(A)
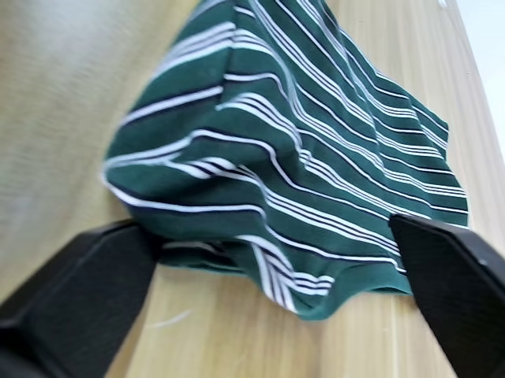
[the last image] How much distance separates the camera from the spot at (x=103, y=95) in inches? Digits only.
4.0
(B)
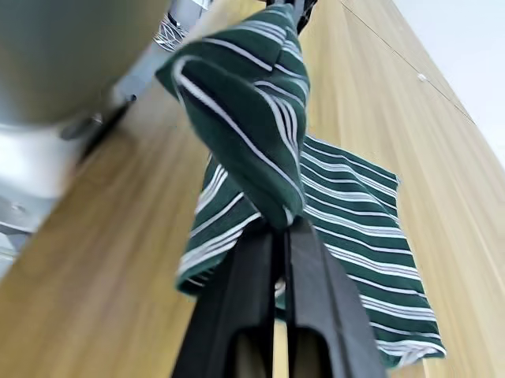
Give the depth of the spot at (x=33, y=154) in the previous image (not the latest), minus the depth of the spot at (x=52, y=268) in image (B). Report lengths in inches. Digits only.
-1.9
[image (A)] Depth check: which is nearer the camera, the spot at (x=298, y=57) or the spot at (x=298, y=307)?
spot at (x=298, y=307)
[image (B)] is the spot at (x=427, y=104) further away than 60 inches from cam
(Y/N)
N.
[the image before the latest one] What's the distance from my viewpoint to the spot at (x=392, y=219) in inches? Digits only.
3.6
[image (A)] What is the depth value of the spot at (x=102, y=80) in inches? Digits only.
4.1
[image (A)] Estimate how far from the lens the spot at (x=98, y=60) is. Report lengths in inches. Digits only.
4.1
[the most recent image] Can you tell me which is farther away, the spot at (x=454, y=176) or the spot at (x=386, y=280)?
spot at (x=454, y=176)
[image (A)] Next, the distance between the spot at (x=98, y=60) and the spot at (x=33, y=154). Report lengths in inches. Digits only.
2.0
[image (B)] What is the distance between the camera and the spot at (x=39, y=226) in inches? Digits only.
5.5
